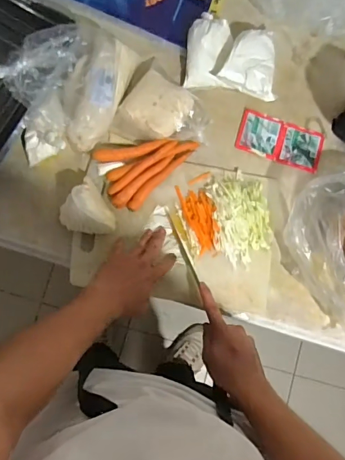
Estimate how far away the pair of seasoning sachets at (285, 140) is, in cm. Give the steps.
Edge pixels: (239, 127), (321, 155)
Real size ~ 16.1 cm
Apparent size = sqrt((321 - 239)**2 + (155 - 127)**2) = 87 px
Focal length ~ 410 px
Distance from the camera = focal length * real size / apparent size = 410 * 16.1 / 87 = 75.9 cm
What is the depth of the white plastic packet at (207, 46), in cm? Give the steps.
Edge pixels: (211, 14), (205, 89)
Real size ~ 13.3 cm
Apparent size = sqrt((211 - 205)**2 + (89 - 14)**2) = 75 px
Distance from the camera = focal length * real size / apparent size = 410 * 13.3 / 75 = 72.7 cm
